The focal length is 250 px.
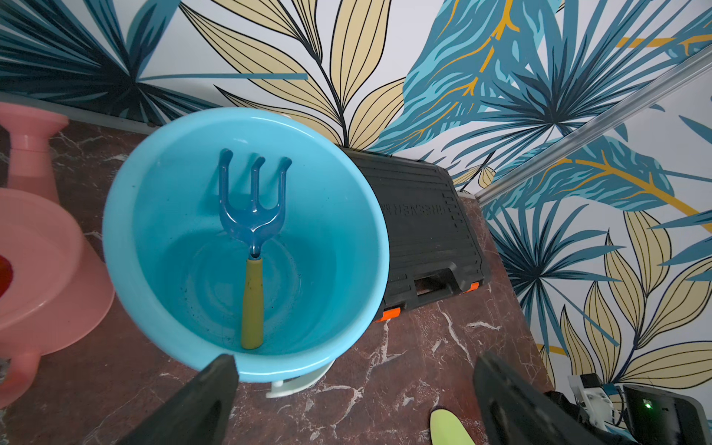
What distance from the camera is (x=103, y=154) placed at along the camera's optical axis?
1.035ft

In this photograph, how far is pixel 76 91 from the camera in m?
0.319

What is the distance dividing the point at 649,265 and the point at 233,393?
810 mm

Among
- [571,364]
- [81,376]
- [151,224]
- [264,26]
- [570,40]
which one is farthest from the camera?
[571,364]

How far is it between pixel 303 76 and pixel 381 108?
15.1 cm

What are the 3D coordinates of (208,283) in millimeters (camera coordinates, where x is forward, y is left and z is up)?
(311, 183, -73)

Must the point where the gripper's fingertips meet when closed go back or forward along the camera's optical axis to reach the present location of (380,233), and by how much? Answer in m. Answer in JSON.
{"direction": "forward", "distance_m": 0.160}

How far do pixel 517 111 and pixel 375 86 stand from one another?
0.341 metres

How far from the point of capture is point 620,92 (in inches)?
21.47

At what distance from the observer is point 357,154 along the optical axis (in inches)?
17.98

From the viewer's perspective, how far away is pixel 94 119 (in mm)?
337

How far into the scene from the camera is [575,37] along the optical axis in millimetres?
412

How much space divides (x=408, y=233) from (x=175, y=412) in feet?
1.316

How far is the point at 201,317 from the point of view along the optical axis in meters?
0.294

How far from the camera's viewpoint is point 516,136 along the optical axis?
611 millimetres

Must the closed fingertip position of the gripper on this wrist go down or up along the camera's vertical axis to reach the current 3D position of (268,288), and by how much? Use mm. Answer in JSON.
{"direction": "down", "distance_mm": 37}

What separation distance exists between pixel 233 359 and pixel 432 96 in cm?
48.2

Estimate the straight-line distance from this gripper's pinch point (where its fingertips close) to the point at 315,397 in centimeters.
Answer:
29.2

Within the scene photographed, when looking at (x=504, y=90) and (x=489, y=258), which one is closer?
(x=504, y=90)

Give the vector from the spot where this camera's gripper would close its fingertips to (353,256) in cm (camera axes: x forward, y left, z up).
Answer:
(18.6, 0.2, 1.3)

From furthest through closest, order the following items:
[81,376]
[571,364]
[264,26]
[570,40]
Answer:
[571,364]
[570,40]
[264,26]
[81,376]

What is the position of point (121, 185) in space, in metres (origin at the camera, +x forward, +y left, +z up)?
(0.154, 0.145, 0.021)

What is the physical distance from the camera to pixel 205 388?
0.076 meters

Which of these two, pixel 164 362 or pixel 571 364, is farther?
pixel 571 364

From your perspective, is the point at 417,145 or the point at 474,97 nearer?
the point at 474,97

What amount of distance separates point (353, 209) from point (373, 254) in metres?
0.057

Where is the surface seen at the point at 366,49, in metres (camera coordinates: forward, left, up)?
(0.354, -0.017, 0.229)
